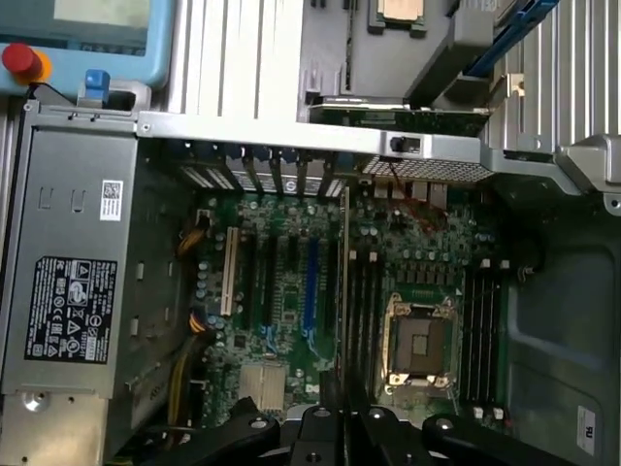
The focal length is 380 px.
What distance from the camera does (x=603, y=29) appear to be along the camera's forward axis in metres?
0.444

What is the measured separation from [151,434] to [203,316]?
0.363ft

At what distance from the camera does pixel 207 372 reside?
380mm

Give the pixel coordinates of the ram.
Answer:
[343, 281]

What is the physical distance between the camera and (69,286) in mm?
236

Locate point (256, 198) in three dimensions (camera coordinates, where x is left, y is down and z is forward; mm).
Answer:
(55, -40, 395)

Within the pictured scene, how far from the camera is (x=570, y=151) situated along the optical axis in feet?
0.844

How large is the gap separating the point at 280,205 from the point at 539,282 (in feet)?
0.855

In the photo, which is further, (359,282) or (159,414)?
(359,282)

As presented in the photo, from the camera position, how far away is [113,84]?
0.276m

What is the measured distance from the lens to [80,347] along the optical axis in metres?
0.234

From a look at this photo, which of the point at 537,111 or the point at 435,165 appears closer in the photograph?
the point at 435,165

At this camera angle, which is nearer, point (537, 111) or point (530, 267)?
point (530, 267)

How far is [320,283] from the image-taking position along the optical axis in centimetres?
39.1

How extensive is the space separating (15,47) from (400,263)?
0.423m

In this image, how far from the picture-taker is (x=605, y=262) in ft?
0.891

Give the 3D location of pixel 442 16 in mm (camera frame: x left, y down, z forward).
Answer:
(-150, -249, 425)

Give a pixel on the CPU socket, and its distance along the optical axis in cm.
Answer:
[421,340], 39.1 cm

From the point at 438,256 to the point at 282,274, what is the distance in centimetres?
16.3
